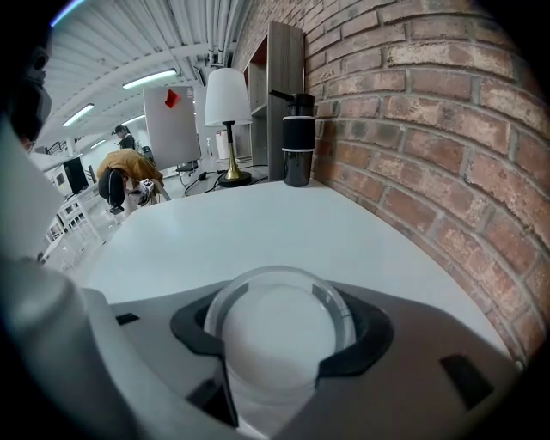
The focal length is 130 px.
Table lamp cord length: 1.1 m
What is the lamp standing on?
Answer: A white tabletop
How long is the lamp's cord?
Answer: The table lamp's cord is 1.1 m long.
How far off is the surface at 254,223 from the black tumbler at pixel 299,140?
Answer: 0.24 m
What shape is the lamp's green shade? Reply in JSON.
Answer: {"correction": "The lampshade is white, not green.", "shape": "tapered, wider at the bottom"}
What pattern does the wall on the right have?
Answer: It has a pattern of reddish-brown bricks in staggered rows with pale mortar lines.
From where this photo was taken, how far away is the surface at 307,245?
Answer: 0.19 m
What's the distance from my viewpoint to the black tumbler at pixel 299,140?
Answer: 0.30 m
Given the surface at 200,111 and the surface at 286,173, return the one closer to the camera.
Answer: the surface at 286,173
